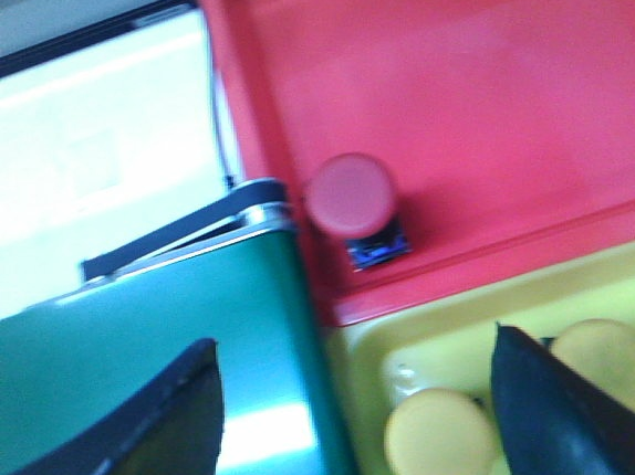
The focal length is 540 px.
### How far ahead of the fingertips, along the gripper's axis, is the red tray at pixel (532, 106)?
The along-axis distance from the fingertips to the red tray works out to 0.213 m.

### Please say if the red tray is on the left or right of the tool.
The red tray is positioned to the gripper's right.

### Side offset from my fingertips to the yellow button at pixel (440, 443)?
The side-to-side move that centers the gripper on the yellow button at pixel (440, 443) is 0.028 m right.

### Lateral shift needed to align the end effector with the red button at pixel (350, 194)?
Compared with the fingertips, the red button at pixel (350, 194) sits off to the side by 0.004 m left.

### Report the distance the red button at pixel (350, 194) lies ahead of the fingertips along the gripper's heading.
The remaining forward travel before the fingers are even with the red button at pixel (350, 194) is 0.117 m.

